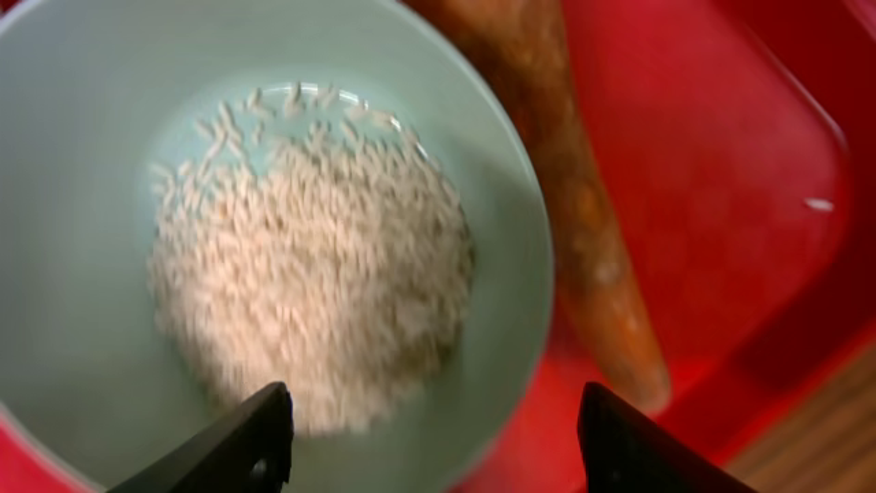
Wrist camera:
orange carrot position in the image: (x=589, y=234)
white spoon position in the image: no white spoon visible
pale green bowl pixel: (x=82, y=163)
